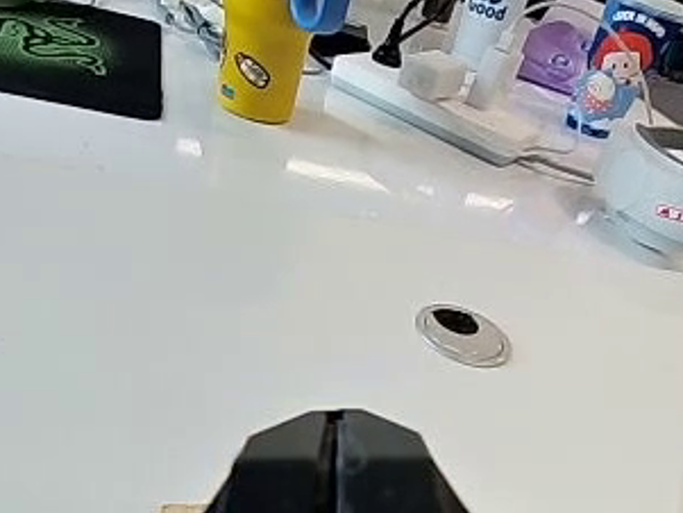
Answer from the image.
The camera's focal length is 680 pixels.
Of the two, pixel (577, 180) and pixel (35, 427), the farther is pixel (577, 180).
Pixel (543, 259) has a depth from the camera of 540 mm.
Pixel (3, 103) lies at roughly 516 mm from the camera.
